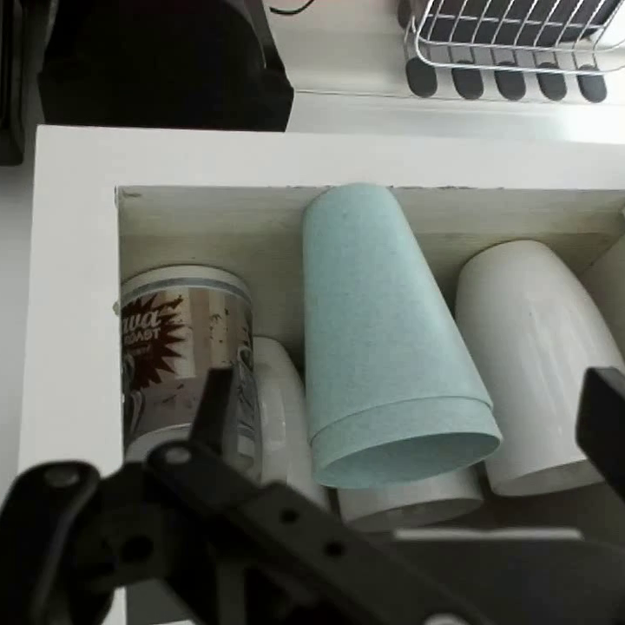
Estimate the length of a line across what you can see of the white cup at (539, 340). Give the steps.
Physical span ≈ 15.7 cm
Edge pixels: (519, 241), (569, 488)
Apparent span = sqrt((569 - 519)^2 + (488 - 241)^2) = 252 px
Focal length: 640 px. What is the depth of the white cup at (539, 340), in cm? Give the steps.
Distance from the camera = focal length * physical span / apparent span = 640 * 15.7 / 252 = 39.9 cm
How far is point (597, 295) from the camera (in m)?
0.453
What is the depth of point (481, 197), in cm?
36.7
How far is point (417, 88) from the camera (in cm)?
81.5
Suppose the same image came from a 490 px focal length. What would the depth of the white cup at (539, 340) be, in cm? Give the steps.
Distance from the camera = focal length * physical span / apparent span = 490 * 15.7 / 252 = 30.5 cm
